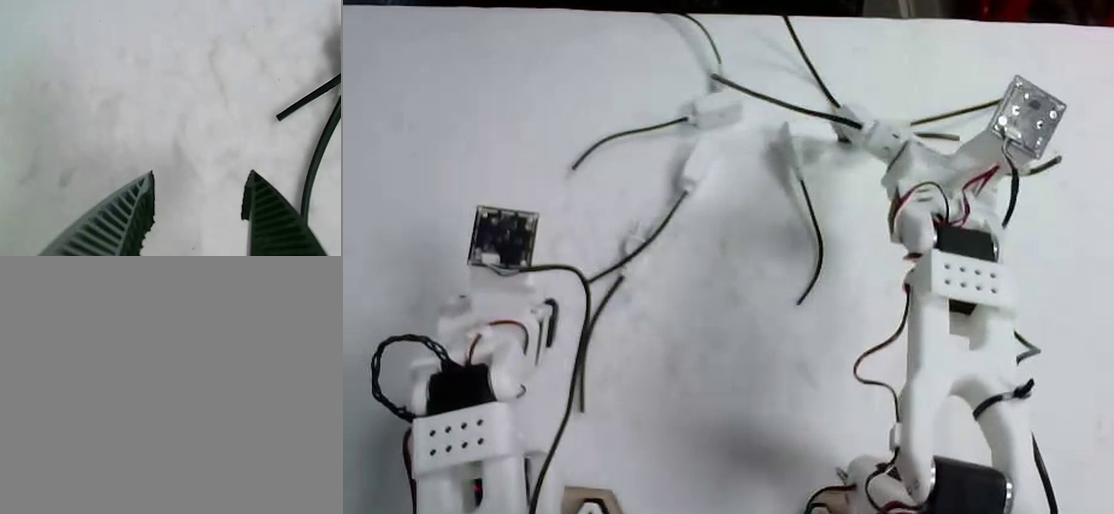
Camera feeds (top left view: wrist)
| viewer distance to the point at (218, 224) | 0.15 m |
| camera-to-point at (173, 117) distance | 0.16 m |
| deeper of the point at (327, 52) and the point at (63, 91) | the point at (63, 91) |
